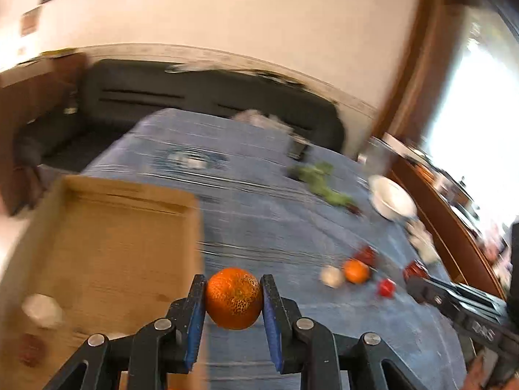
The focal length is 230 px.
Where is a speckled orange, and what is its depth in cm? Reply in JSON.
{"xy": [234, 298], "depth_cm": 10.2}
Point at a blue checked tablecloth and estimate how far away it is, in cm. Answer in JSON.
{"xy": [271, 225], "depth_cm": 35.9}
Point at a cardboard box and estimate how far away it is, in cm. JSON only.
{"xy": [103, 247], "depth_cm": 23.7}
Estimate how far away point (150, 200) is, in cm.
29.8
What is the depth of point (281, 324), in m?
0.079
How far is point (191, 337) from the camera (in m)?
0.076
